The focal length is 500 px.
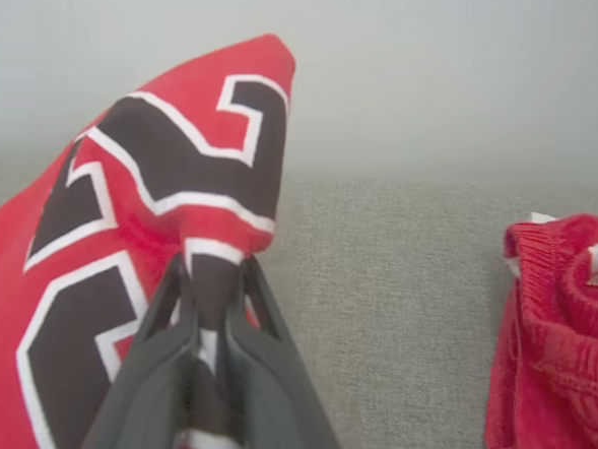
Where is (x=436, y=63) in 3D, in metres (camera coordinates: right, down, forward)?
(0.100, -0.119, 0.383)

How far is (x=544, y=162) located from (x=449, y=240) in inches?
9.45

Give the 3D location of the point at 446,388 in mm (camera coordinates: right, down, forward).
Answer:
(54, 62, 198)

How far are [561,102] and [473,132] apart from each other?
64mm

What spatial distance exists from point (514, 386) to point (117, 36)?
35.8 cm

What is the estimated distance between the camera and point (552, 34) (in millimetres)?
362

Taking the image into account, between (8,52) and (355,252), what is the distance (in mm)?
355

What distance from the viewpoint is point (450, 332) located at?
21.4 cm

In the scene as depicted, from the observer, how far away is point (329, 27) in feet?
1.207

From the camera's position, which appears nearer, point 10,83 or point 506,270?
point 506,270

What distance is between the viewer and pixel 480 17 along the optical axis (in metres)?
0.356

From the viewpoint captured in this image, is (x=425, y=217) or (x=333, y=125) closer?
(x=425, y=217)

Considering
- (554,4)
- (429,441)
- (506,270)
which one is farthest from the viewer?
(554,4)

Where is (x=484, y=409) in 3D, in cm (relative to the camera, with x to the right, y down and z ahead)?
(6.7, 6.8, 19.4)

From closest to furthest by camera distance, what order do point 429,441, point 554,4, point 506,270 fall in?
point 429,441
point 506,270
point 554,4

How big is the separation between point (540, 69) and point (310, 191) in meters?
0.226

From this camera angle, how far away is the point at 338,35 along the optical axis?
0.371 metres

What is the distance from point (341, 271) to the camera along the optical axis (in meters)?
0.229

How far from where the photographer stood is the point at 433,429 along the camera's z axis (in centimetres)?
18.7

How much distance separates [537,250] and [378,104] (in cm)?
23.3

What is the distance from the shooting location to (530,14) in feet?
1.157

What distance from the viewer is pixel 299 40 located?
37.6 cm

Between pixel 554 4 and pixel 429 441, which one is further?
pixel 554 4
